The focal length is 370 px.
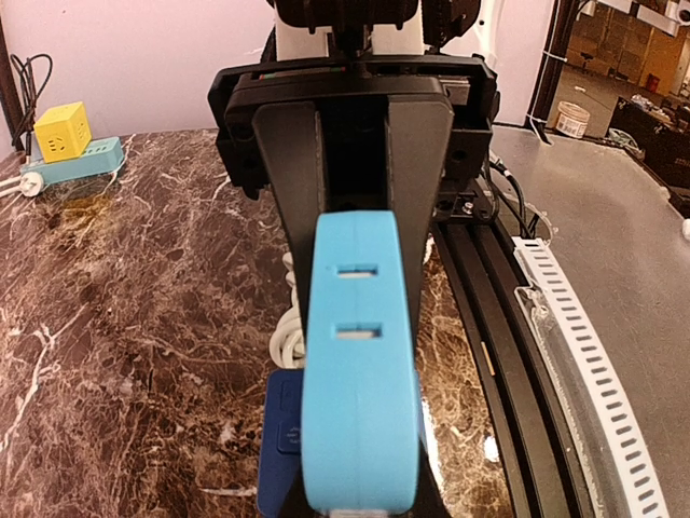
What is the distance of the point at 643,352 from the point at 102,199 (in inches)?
23.27

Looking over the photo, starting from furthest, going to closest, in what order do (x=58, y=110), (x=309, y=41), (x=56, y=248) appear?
(x=58, y=110)
(x=56, y=248)
(x=309, y=41)

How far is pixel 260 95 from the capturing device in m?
0.104

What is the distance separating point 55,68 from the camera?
48.4 centimetres

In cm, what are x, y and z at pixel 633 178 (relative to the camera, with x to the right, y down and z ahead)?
(54.2, -14.9, 51.2)

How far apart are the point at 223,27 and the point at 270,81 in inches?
20.11

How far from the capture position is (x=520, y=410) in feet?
0.711

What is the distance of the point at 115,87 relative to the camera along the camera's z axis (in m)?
0.528

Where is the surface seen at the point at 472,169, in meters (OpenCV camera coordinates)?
(0.052, -0.034, 0.131)

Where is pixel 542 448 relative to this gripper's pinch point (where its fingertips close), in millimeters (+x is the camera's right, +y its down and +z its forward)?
(53, -4, -13)

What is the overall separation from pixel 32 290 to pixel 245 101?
315mm

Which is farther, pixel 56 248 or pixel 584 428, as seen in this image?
pixel 56 248

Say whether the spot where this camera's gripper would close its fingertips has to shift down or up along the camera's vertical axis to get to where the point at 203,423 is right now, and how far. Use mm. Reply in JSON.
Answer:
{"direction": "down", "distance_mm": 47}

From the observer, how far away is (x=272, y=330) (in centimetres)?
26.1

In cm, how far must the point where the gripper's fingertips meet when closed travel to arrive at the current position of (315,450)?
5.3

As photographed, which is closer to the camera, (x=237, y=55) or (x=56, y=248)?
(x=56, y=248)

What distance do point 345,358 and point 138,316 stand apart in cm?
26.0

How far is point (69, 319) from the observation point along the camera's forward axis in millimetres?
250

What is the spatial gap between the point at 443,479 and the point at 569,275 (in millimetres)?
240

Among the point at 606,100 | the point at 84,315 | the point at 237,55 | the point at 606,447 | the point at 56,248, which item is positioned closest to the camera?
the point at 606,447

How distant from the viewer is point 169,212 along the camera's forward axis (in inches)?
14.24

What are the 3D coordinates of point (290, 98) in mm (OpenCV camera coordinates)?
(-13, -47, 101)

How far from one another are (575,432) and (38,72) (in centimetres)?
91.9

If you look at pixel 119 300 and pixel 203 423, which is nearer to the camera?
pixel 203 423

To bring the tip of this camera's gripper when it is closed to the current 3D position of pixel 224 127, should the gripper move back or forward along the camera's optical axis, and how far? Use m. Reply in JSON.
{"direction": "forward", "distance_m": 0.029}

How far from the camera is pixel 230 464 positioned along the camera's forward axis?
0.615 feet

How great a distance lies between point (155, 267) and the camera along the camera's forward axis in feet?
0.989
